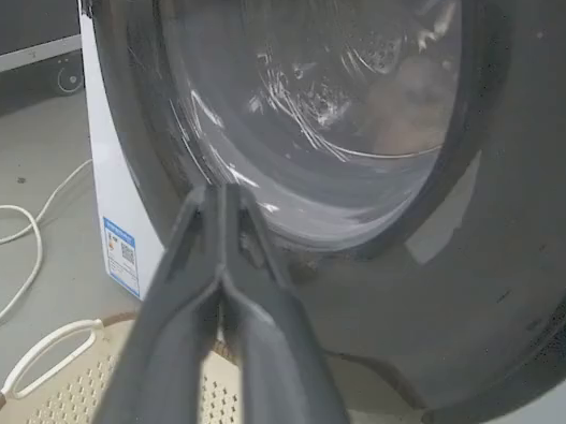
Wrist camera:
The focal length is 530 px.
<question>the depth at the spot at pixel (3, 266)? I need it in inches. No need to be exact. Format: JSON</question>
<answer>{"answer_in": 32}</answer>
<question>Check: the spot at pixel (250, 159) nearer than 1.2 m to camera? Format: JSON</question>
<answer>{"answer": true}</answer>
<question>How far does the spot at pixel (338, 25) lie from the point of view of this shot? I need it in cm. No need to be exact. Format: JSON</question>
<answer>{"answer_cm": 42}</answer>
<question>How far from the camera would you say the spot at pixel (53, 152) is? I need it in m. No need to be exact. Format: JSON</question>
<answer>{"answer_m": 1.11}</answer>
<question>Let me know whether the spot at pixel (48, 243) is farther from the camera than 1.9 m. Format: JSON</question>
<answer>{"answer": false}</answer>
